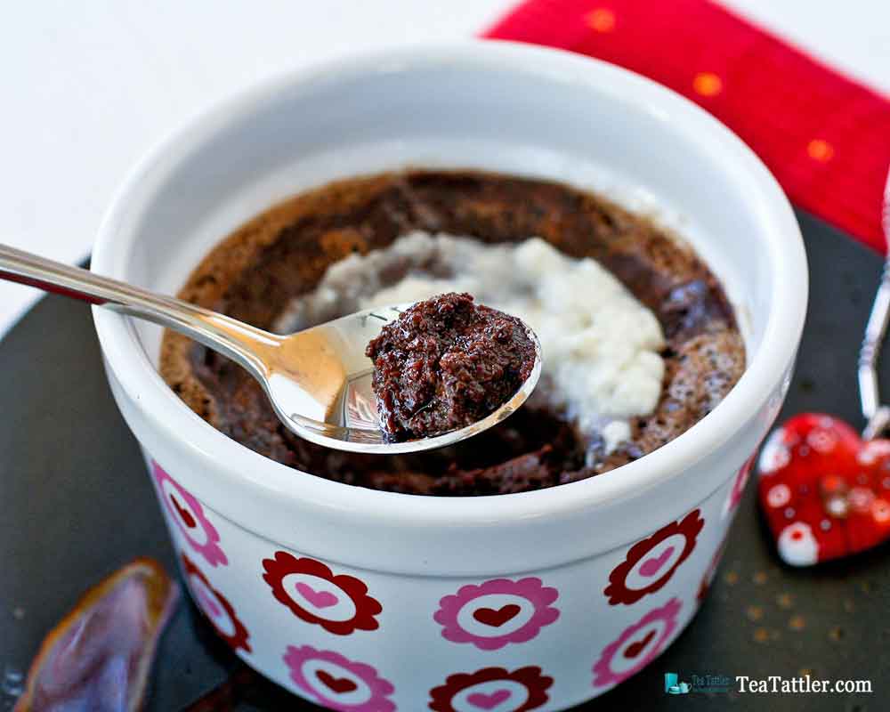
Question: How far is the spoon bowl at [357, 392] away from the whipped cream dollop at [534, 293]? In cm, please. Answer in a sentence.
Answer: Going straight from the spoon bowl at [357, 392] to the whipped cream dollop at [534, 293] covers 4.2 cm.

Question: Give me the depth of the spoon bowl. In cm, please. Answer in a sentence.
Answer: The distance from the camera to the spoon bowl is 21.5 cm.

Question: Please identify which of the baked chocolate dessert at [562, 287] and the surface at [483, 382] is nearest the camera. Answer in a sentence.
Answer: Of the baked chocolate dessert at [562, 287] and the surface at [483, 382], the lower depth value goes to the surface at [483, 382].

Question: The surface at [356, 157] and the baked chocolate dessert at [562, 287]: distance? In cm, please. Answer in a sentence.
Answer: The surface at [356, 157] and the baked chocolate dessert at [562, 287] sit about 3.8 cm from each other.

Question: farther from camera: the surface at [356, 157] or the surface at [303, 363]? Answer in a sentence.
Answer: As for the surface at [356, 157] and the surface at [303, 363], the farther away is the surface at [356, 157].

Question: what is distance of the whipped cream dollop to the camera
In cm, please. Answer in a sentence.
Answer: In camera coordinates, the whipped cream dollop has a depth of 24.8 cm.

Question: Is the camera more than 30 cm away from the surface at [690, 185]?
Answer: no

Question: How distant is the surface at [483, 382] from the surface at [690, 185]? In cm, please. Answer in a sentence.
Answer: A straight line from the surface at [690, 185] to the surface at [483, 382] would be 5.4 cm long.

